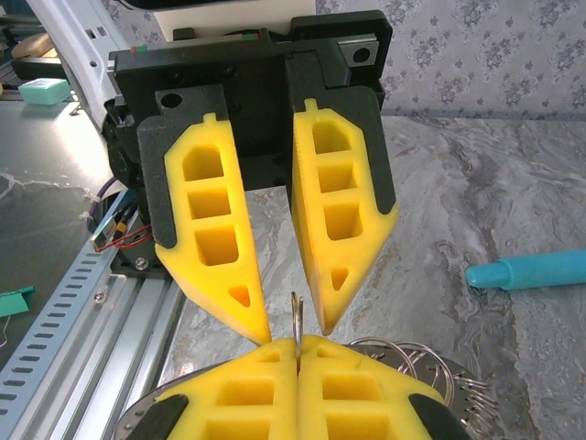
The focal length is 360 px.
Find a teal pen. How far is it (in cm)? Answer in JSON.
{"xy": [556, 268], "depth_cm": 34.6}
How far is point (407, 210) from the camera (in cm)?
45.0
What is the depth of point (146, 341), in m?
0.327
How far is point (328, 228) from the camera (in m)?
0.106
